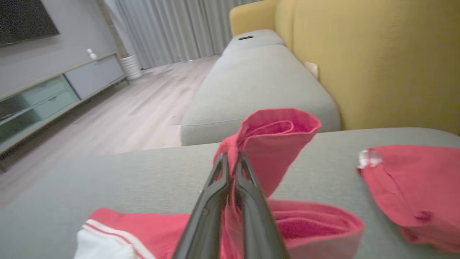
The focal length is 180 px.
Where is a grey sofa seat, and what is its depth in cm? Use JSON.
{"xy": [257, 79], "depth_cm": 75.8}
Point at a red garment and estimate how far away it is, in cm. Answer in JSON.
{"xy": [412, 176], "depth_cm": 20.6}
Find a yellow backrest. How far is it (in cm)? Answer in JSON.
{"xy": [381, 45], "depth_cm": 38.7}
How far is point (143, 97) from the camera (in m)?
2.168
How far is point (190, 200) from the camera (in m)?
0.292
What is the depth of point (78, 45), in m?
2.373
